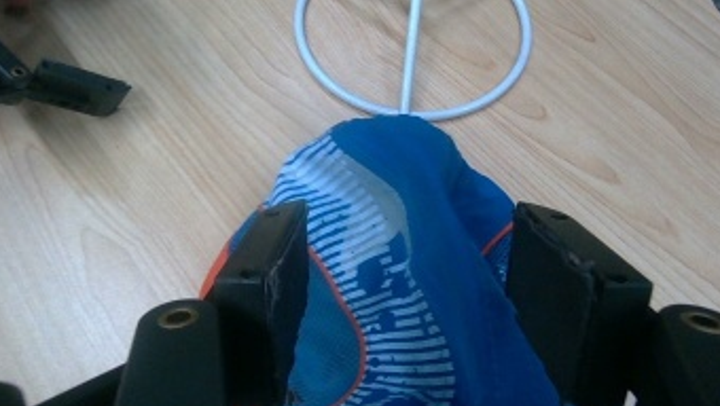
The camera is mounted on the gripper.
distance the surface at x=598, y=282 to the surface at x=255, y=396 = 58 mm.
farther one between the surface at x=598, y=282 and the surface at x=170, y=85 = The surface at x=170, y=85.
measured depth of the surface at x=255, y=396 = 76 mm.
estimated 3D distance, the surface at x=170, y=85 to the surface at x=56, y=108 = 60 mm.
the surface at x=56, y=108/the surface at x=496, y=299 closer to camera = The surface at x=496, y=299.
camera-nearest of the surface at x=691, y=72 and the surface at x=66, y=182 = The surface at x=66, y=182.
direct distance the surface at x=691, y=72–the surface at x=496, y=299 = 223 mm.
